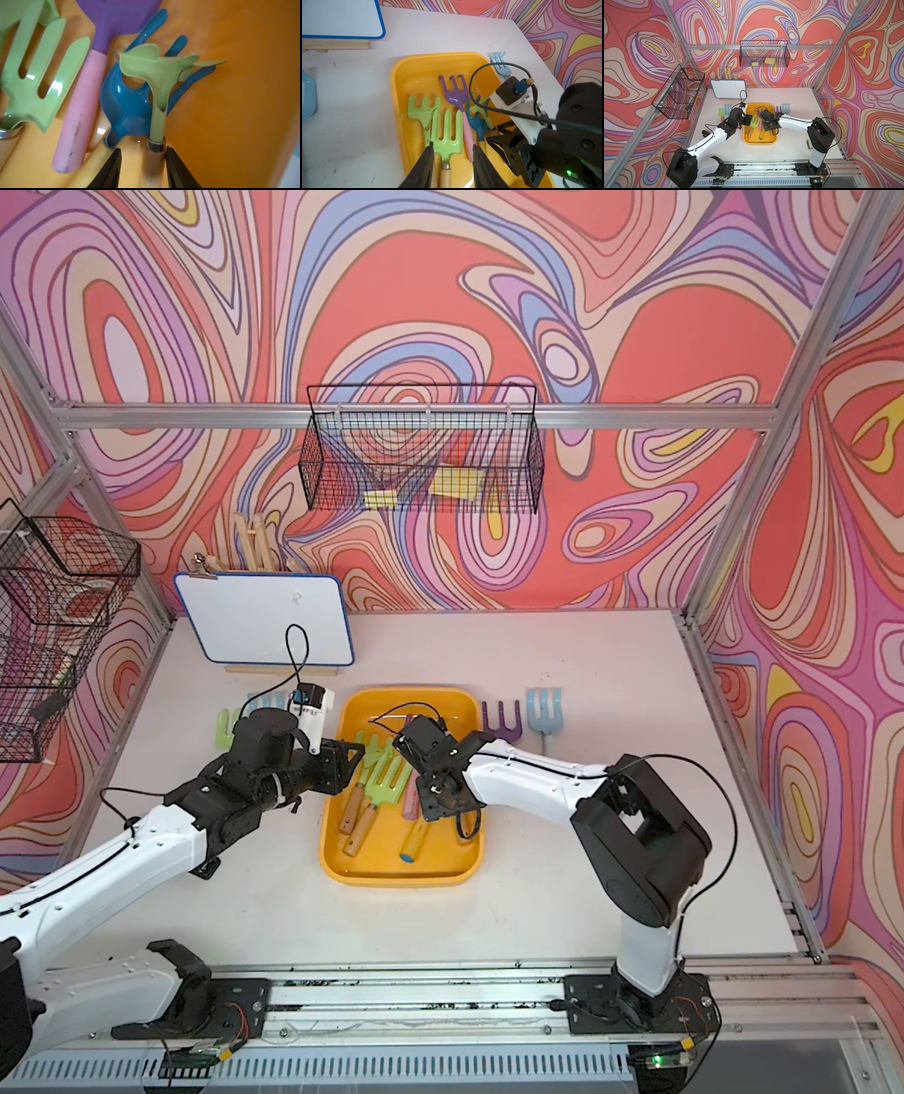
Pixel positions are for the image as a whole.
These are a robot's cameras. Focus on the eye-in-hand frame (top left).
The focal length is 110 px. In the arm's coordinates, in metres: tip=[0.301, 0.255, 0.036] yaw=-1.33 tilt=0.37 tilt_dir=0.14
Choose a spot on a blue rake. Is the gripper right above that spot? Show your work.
Blue rake: pixel (128, 100)
Where the gripper would land: (146, 153)
Error right in the image ≈ -0.017 m
Error up in the image ≈ 0.043 m
Image right, in the arm's axes = (cos(yaw), sin(yaw)) = (cos(-1.33), sin(-1.33)) = (0.238, -0.971)
Image up, in the arm's axes = (-sin(yaw), cos(yaw)) = (0.971, 0.238)
Move = error right * image right + error up * image up = -0.017 * (0.238, -0.971) + 0.043 * (0.971, 0.238) = (0.038, 0.027) m
Target = tip + move = (0.301, 0.255) + (0.038, 0.027) = (0.339, 0.282) m
Length of the move = sqrt(0.038^2 + 0.027^2) = 0.047 m
Lined up (within 0.02 m)? 0.047 >= 0.02, so no
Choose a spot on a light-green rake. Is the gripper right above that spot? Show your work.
Light-green rake: pixel (155, 68)
Where the gripper would land: (146, 153)
Error right in the image ≈ 0.007 m
Error up in the image ≈ 0.071 m
Image right, in the arm's axes = (cos(yaw), sin(yaw)) = (cos(-1.33), sin(-1.33)) = (0.238, -0.971)
Image up, in the arm's axes = (-sin(yaw), cos(yaw)) = (0.971, 0.238)
Move = error right * image right + error up * image up = 0.007 * (0.238, -0.971) + 0.071 * (0.971, 0.238) = (0.071, 0.010) m
Target = tip + move = (0.301, 0.255) + (0.071, 0.010) = (0.372, 0.265) m
Length of the move = sqrt(0.071^2 + 0.010^2) = 0.072 m
Lined up (within 0.02 m)? 0.072 >= 0.02, so no
